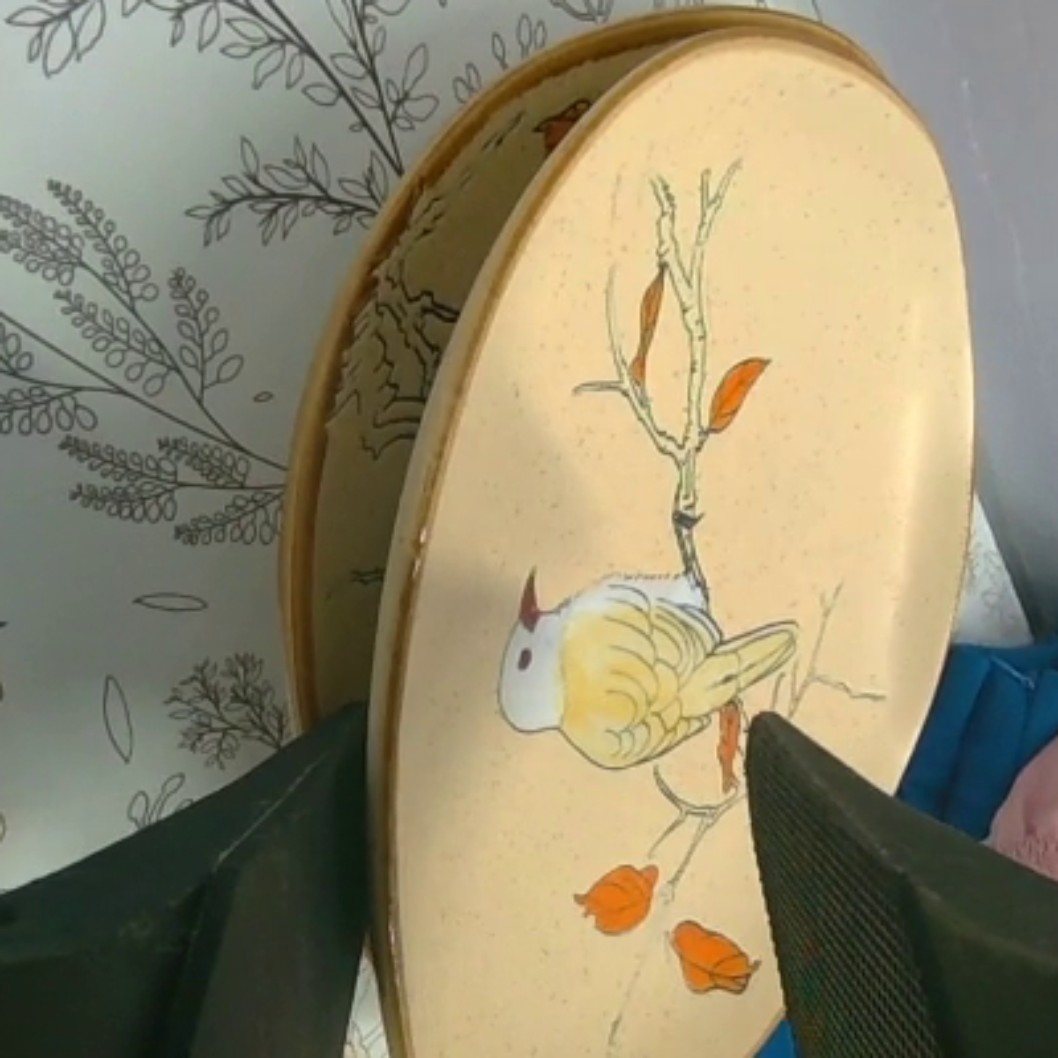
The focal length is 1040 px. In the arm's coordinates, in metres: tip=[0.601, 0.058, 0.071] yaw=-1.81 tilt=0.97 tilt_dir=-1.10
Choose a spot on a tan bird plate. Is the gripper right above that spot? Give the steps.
Tan bird plate: at (670, 493)
Going straight down, the gripper lands at: (511, 714)
Error right in the picture ≈ 0.043 m
Error up in the picture ≈ 0.027 m
Picture right, in the arm's axes = (cos(yaw), sin(yaw)) = (cos(-1.81), sin(-1.81)) = (-0.237, -0.972)
Picture up, in the arm's axes = (-sin(yaw), cos(yaw)) = (0.972, -0.237)
Move = error right × picture right + error up × picture up = 0.043 × (-0.237, -0.972) + 0.027 × (0.972, -0.237) = (0.016, -0.048) m
Goal = tip + move = (0.601, 0.058) + (0.016, -0.048) = (0.617, 0.010) m
Length of the move = √(0.016² + (-0.048)²) = 0.051 m
Lined up (within 0.02 m)? 0.051 ≥ 0.02, so no
